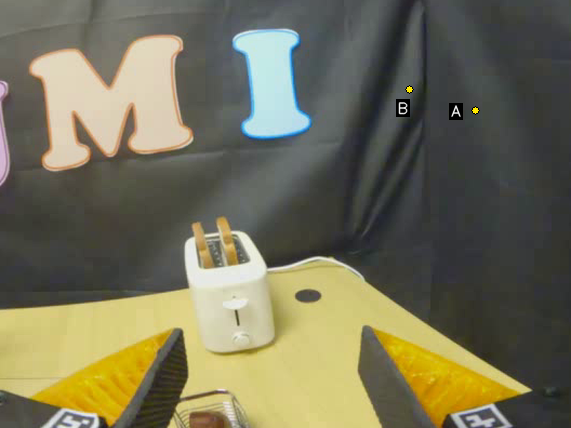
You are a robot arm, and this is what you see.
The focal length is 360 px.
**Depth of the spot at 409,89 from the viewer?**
86.4 cm.

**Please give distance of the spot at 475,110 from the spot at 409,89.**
19.9 cm.

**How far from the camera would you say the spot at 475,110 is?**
77.3 cm.

